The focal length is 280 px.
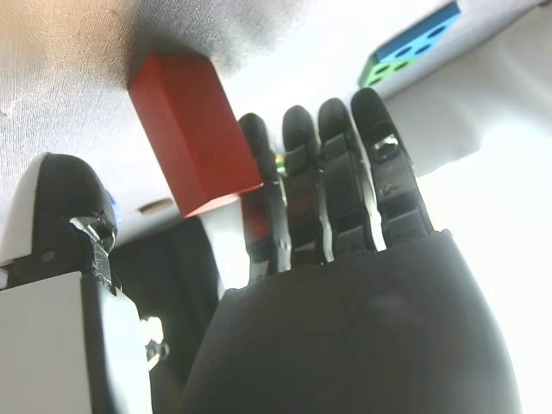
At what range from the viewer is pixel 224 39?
10.3cm

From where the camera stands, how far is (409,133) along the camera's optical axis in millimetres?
302

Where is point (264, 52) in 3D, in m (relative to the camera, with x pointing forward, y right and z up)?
(0.122, -0.013, 0.072)

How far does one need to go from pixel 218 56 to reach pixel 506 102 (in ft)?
0.812

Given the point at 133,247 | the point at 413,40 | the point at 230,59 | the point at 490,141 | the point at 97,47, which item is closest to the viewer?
the point at 97,47

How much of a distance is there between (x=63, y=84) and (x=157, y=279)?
0.628 meters

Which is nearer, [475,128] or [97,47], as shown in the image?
[97,47]

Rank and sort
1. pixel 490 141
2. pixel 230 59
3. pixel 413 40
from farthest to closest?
pixel 490 141 > pixel 413 40 > pixel 230 59

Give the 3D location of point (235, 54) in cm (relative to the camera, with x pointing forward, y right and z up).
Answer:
(11.6, -2.5, 6.7)

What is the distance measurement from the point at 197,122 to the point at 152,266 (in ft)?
2.091

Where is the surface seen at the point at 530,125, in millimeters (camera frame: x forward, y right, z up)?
(231, 194, 78)

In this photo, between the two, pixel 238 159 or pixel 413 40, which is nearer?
pixel 238 159

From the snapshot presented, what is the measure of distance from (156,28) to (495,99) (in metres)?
0.272

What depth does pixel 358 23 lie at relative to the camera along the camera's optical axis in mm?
133

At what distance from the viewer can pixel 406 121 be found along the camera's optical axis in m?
0.301

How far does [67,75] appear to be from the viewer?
0.087 meters

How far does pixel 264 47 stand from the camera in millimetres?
119

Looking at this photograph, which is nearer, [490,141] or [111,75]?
[111,75]

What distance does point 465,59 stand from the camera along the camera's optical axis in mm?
258

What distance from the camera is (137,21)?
78 millimetres

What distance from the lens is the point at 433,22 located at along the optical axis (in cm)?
15.8

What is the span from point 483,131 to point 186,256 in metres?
0.608

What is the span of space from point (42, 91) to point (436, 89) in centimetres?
30.2
